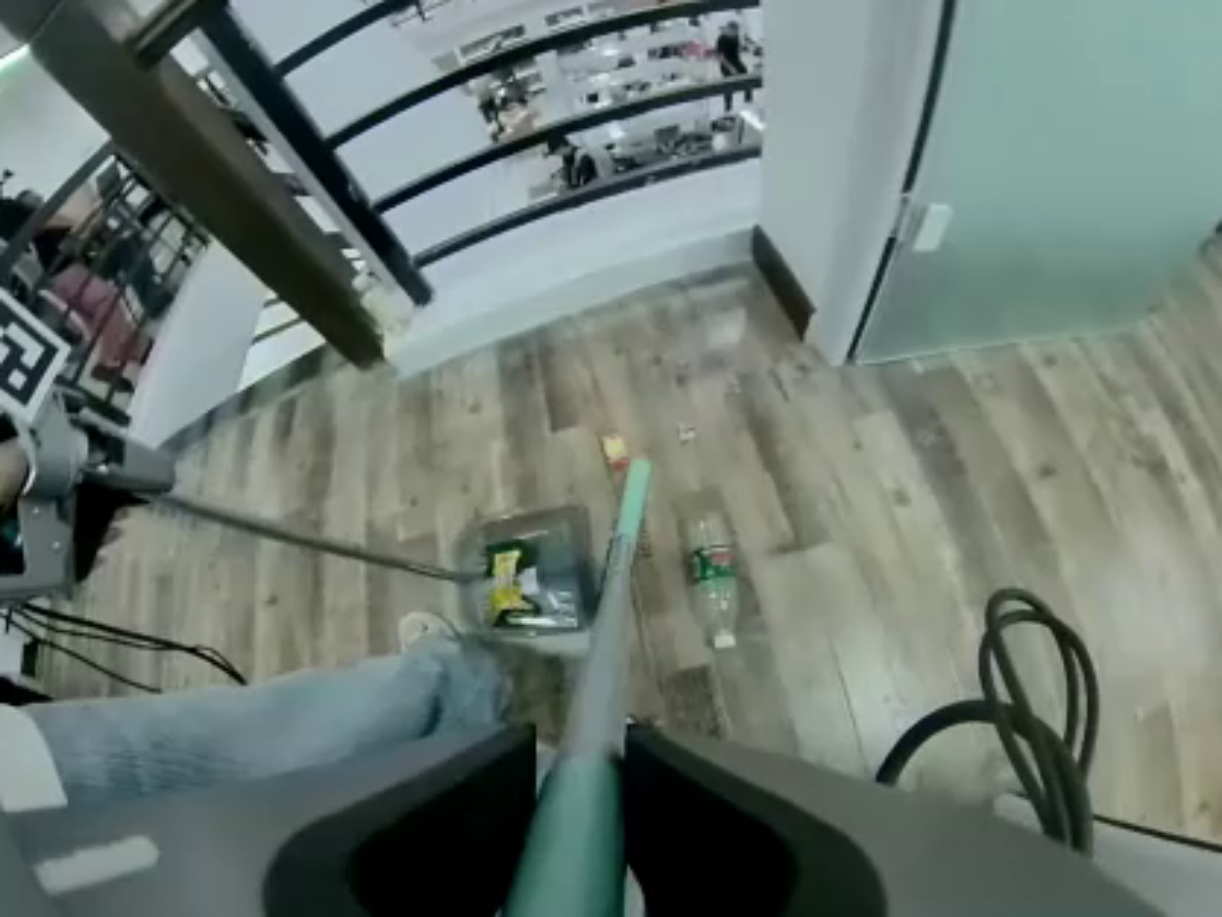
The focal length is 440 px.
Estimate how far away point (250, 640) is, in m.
1.084
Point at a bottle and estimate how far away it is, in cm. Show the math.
Position in the image: (710, 563)
Endpoints: (707, 513), (719, 648)
Apparent size = √((719 − 707)² + (648 − 513)²) = 136 px
Real size ≈ 26.6 cm
Distance from the camera = focal length × real size / apparent size = 440 × 26.6 / 136 = 86.1 cm
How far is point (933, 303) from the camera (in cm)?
71.6
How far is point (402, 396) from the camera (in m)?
1.222
